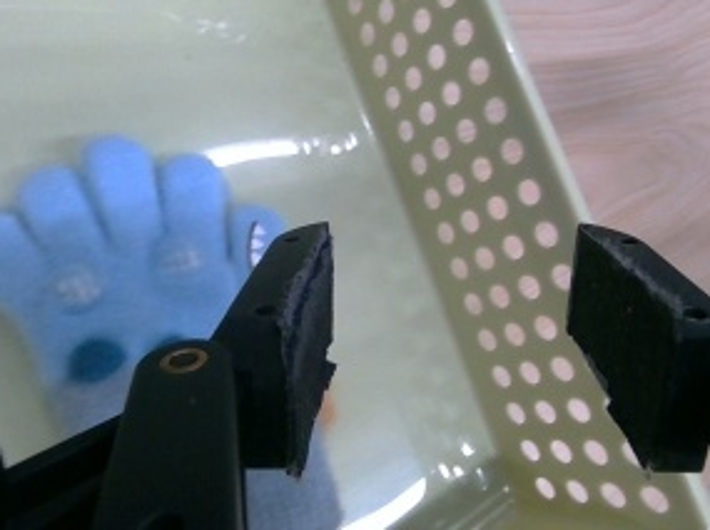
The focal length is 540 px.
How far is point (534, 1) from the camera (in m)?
0.33
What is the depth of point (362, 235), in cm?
22.4
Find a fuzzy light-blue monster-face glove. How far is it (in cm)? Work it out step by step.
Pixel: (118, 260)
Edge pixels: (21, 330), (227, 190)
Span in the image = sqrt((227 - 21)^2 + (330 - 190)^2) = 249 px
Real span: about 7.1 cm
Depth = focal length * real span / span in the image = 540 * 7.1 / 249 = 15.4 cm
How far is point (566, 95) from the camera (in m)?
0.32
